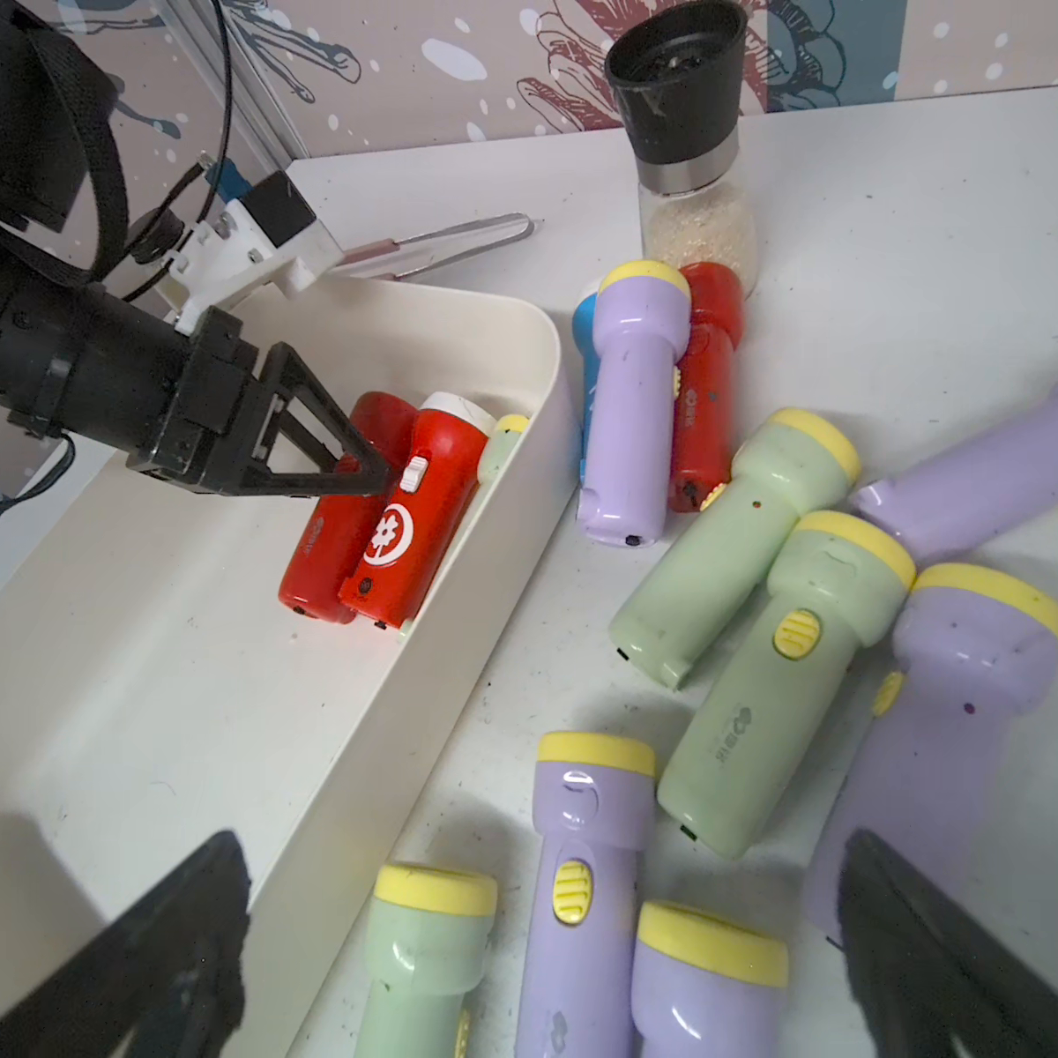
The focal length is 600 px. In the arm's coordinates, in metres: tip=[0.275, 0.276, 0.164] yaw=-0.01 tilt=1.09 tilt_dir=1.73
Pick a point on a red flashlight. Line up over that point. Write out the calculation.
Red flashlight: at (704, 403)
Where the gripper would land: (658, 910)
Offset right in the picture ≈ 0.041 m
Offset up in the picture ≈ 0.190 m
Picture right, in the arm's axes = (cos(yaw), sin(yaw)) = (cos(-0.01), sin(-0.01)) = (1.000, -0.010)
Picture up, in the arm's axes = (-sin(yaw), cos(yaw)) = (0.010, 1.000)
Move = offset right × picture right + offset up × picture up = 0.041 × (1.000, -0.010) + 0.190 × (0.010, 1.000) = (0.043, 0.190) m
Goal = tip + move = (0.275, 0.276) + (0.043, 0.190) = (0.318, 0.466) m
Length of the move = √(0.043² + 0.190²) = 0.195 m
Lined up to begin with (within 0.02 m)? 0.195 ≥ 0.02, so no
